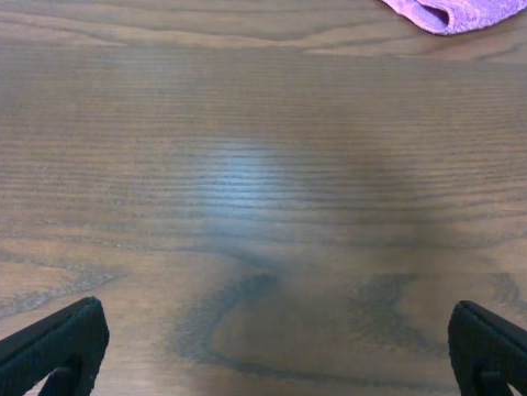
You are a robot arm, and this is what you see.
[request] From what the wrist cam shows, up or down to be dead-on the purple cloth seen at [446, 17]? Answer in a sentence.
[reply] Go up to aim at the purple cloth seen at [446, 17].
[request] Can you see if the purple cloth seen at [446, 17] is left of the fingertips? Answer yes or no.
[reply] No
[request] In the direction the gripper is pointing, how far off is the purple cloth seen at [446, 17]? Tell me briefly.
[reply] 27.6 centimeters along the approach axis.
